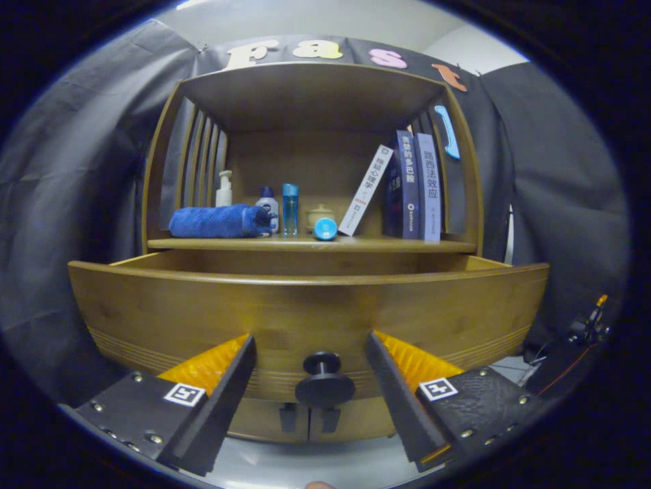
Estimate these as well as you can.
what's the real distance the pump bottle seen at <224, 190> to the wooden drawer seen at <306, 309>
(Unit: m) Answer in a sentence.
I'd say 0.472 metres.
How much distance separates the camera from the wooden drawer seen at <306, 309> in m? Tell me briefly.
About 0.142 metres from the camera.
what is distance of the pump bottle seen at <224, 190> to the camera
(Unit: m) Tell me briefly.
Approximately 0.496 metres.
